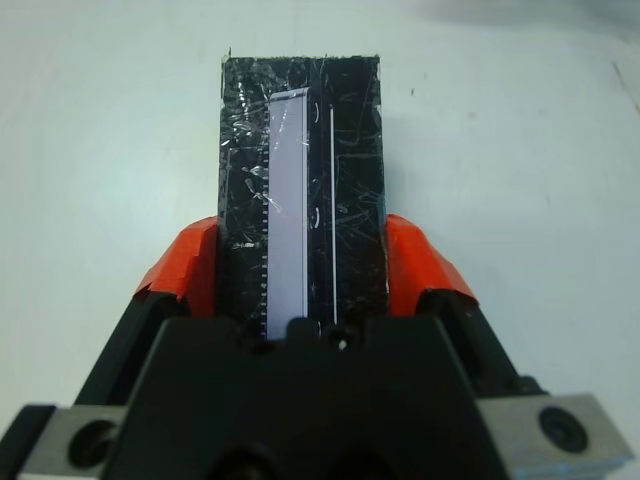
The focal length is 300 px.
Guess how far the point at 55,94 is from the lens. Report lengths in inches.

7.0 in

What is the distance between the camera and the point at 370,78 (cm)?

11.5 cm

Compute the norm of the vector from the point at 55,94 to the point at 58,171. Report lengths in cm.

5.8 cm

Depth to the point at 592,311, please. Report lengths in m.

0.122 m

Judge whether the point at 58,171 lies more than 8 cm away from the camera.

Yes

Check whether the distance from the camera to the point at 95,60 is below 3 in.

No

